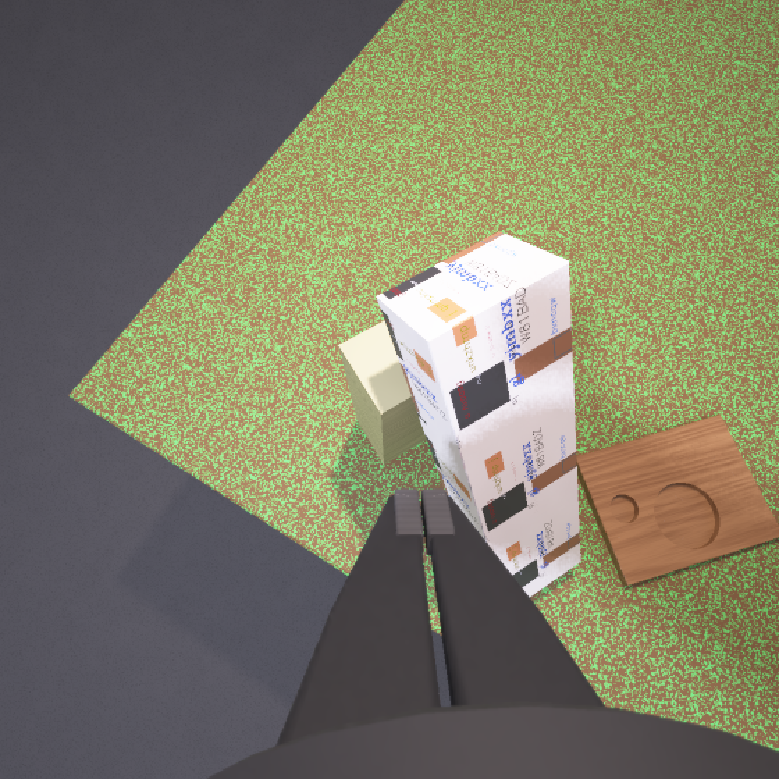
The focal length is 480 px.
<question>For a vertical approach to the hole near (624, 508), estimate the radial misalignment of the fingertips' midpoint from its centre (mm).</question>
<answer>~161 mm</answer>
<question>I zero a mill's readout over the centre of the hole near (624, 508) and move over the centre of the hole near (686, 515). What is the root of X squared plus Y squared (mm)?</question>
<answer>~44 mm</answer>
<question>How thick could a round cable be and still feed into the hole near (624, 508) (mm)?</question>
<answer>~20 mm</answer>
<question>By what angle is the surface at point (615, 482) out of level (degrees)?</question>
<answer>~0°</answer>
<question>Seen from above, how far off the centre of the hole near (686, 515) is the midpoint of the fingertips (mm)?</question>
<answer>~205 mm</answer>
